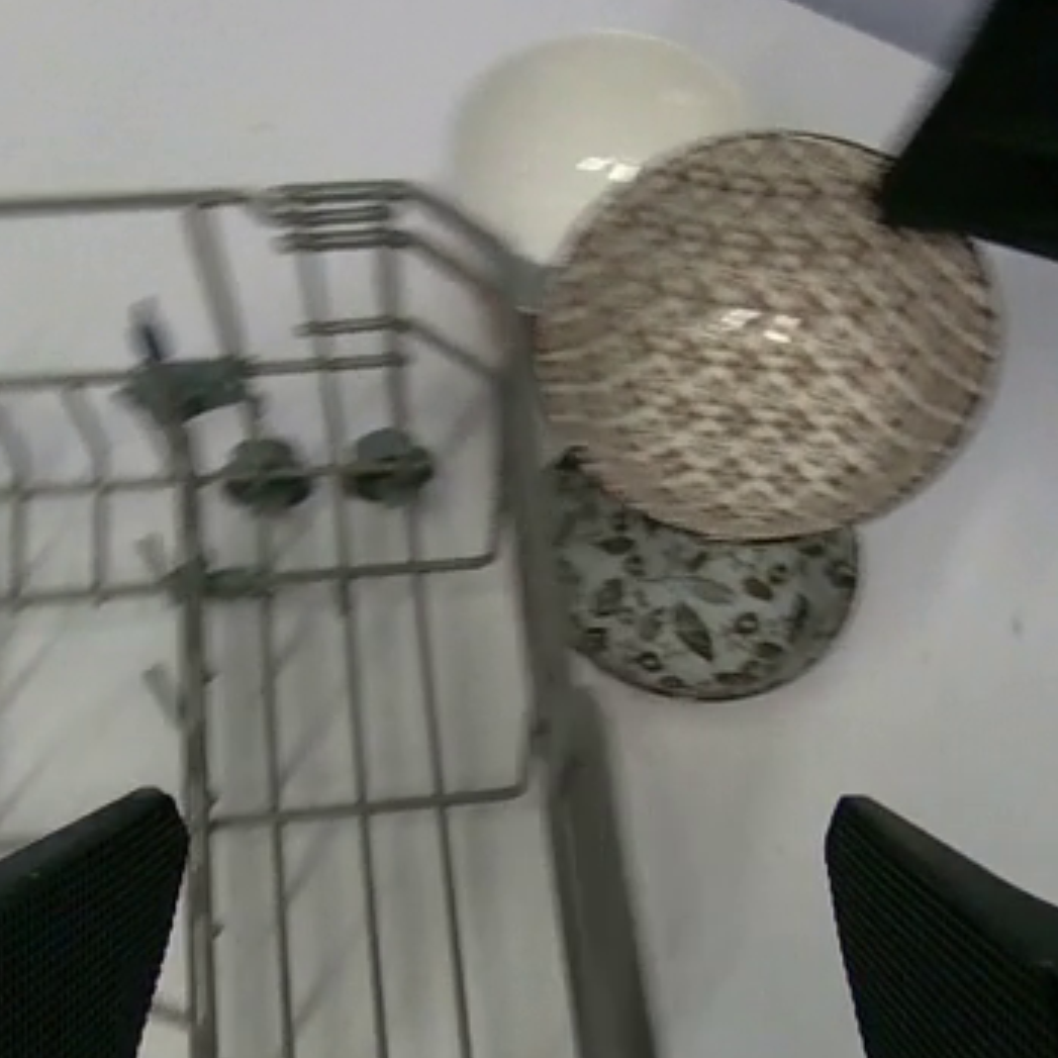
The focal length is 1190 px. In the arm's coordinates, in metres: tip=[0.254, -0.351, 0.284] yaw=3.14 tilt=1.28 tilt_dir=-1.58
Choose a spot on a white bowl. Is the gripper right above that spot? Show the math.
White bowl: pixel (562, 122)
Going straight down, the gripper lands at: (507, 1046)
Gap right in the image ≈ 0.013 m
Gap up in the image ≈ 0.340 m
Image right, in the arm's axes = (cos(yaw), sin(yaw)) = (cos(3.14), sin(3.14)) = (-1.000, 0.002)
Image up, in the arm's axes = (-sin(yaw), cos(yaw)) = (-0.002, -1.000)
Move = gap right × image right + gap up × image up = 0.013 × (-1.000, 0.002) + 0.340 × (-0.002, -1.000) = (-0.014, -0.340) m
New position = tip + move = (0.254, -0.351) + (-0.014, -0.340) = (0.240, -0.691) m
Distance to move = √((-0.014)² + (-0.340)²) = 0.340 m
Lined up (within 0.02 m)? 0.340 ≥ 0.02, so no
